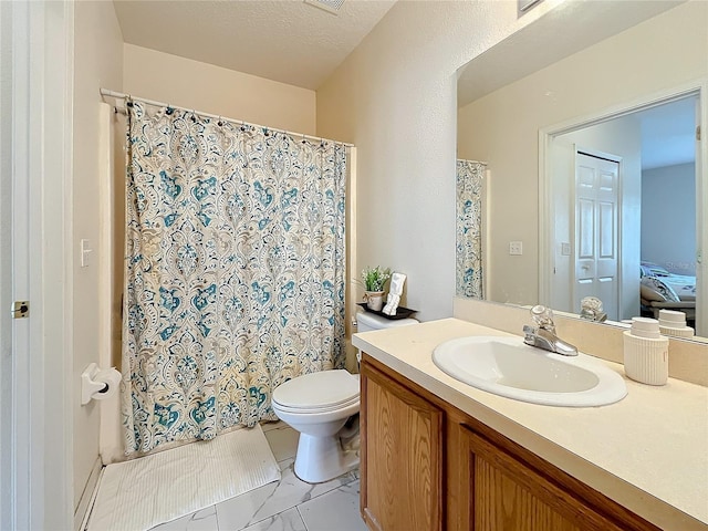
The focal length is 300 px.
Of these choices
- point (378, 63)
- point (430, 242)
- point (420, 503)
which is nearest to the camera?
point (420, 503)

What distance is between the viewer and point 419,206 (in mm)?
1599

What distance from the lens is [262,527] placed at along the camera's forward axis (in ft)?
4.04

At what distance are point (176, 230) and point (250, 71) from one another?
1594 millimetres

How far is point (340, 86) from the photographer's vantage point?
237 cm

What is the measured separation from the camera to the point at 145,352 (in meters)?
1.60

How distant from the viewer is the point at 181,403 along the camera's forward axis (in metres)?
1.69

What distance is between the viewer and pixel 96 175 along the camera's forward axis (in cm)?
147

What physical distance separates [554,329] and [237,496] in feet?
4.95

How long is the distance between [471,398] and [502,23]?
136 cm

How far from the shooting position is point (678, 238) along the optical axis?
79cm

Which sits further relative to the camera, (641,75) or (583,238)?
(583,238)

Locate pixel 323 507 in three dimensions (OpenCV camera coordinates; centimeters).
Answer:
(-13, 106, 132)

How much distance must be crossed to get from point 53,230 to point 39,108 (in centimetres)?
38

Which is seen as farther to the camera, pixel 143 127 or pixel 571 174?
pixel 143 127

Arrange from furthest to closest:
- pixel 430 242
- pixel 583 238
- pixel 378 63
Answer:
pixel 378 63
pixel 430 242
pixel 583 238

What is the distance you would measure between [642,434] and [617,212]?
0.68 metres

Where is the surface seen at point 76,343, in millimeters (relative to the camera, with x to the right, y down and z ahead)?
(-1079, 304, 1180)

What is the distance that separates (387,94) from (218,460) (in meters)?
2.27

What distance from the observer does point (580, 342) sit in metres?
0.95

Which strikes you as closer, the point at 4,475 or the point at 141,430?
the point at 4,475

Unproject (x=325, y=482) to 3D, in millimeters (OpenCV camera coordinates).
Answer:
(-136, 1051, 1466)

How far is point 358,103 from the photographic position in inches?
83.9
